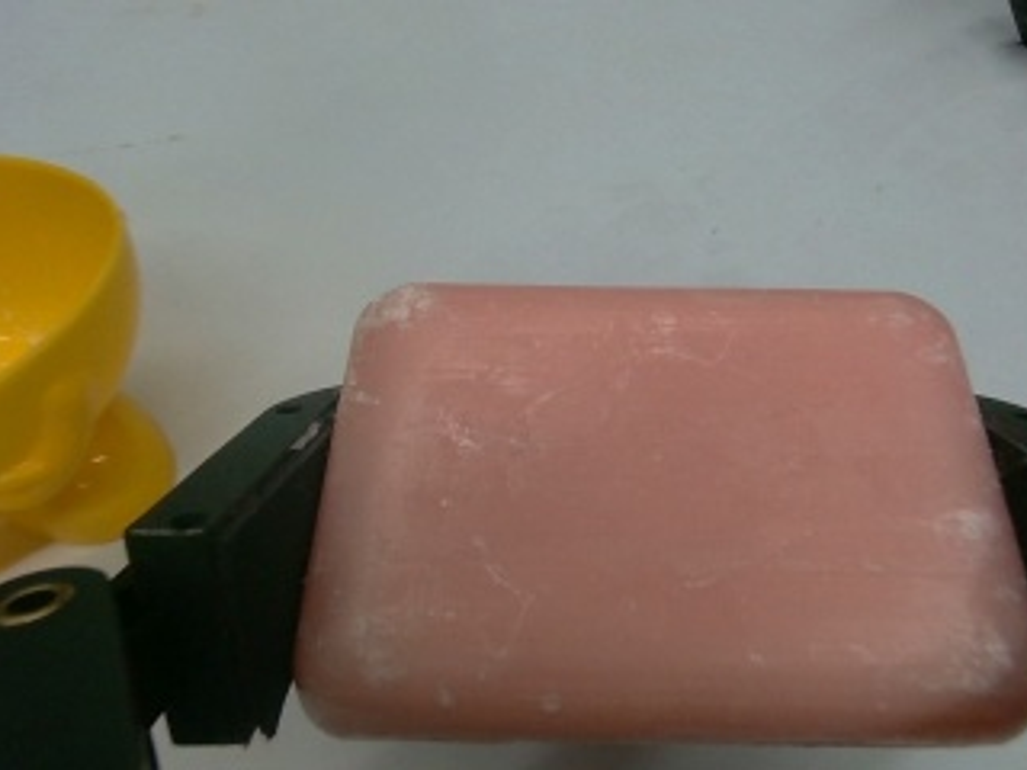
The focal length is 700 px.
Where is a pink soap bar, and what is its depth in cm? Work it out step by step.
Position in the image: (665, 534)
Edges: (320, 510), (1007, 519)
Size in the image = √((1007 - 320)² + (519 - 510)²) = 687 px
Real size ≈ 7.2 cm
Depth = focal length · real size / size in the image = 700 · 7.2 / 687 = 7.3 cm
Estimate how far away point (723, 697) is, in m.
0.07
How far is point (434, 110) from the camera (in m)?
0.22
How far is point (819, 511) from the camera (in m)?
0.07
